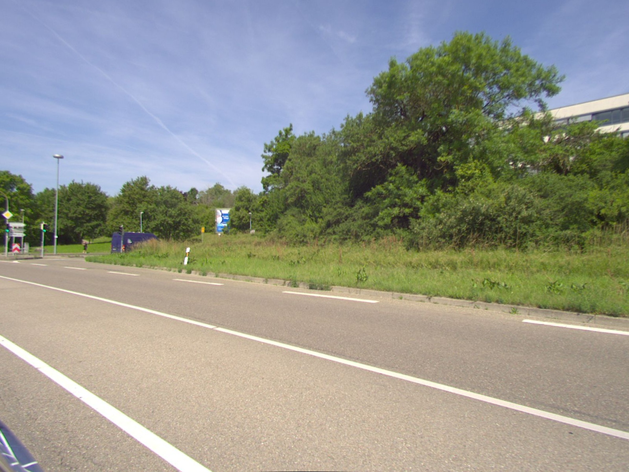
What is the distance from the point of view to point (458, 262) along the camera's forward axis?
11.8 metres

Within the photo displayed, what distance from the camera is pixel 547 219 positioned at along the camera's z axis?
590 inches

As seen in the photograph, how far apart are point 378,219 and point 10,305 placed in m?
16.4

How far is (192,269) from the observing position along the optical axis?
56.7 feet

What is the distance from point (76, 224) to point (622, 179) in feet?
277

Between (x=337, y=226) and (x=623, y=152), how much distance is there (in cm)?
1474

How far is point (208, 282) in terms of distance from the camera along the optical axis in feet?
46.8

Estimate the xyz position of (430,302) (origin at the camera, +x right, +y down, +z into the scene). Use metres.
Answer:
(2.59, 1.44, 8.79)

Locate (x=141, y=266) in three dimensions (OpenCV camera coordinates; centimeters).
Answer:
(-950, 164, 2141)

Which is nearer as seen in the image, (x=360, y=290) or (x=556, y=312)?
(x=556, y=312)

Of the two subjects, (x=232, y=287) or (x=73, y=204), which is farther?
(x=73, y=204)

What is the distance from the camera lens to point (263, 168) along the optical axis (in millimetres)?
42641

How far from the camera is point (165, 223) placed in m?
66.8

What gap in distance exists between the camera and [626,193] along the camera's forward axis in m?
13.7

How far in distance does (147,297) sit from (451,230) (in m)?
12.8

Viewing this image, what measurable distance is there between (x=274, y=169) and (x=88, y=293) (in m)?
33.9

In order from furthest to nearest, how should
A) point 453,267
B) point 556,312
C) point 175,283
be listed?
point 175,283, point 453,267, point 556,312

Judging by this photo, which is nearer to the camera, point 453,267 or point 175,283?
point 453,267

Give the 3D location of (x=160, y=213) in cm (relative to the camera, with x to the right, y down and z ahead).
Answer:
(-2689, -383, 6790)

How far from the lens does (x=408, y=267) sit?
1298 cm

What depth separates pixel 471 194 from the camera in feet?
57.2

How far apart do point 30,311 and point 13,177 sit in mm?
83937

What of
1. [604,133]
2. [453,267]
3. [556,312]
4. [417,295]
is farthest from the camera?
[604,133]
